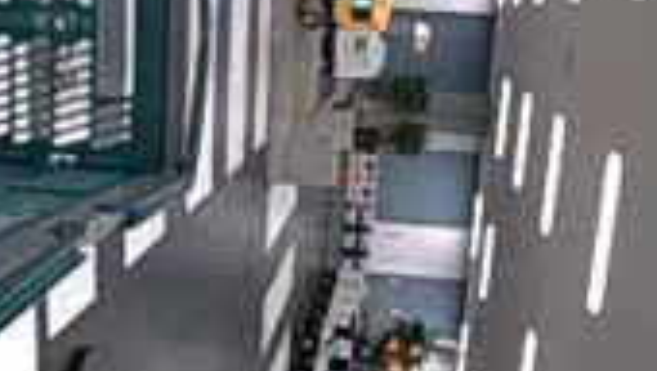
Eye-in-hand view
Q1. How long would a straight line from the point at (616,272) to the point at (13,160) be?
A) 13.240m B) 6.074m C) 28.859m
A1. B

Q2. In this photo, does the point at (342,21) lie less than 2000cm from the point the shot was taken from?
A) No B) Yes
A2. B

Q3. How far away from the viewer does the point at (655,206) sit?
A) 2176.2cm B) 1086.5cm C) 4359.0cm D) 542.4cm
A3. D

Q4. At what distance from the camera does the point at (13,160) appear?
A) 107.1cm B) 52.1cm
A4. B

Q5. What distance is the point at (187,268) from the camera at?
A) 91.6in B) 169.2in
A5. B

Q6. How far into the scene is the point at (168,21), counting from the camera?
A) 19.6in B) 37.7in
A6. A

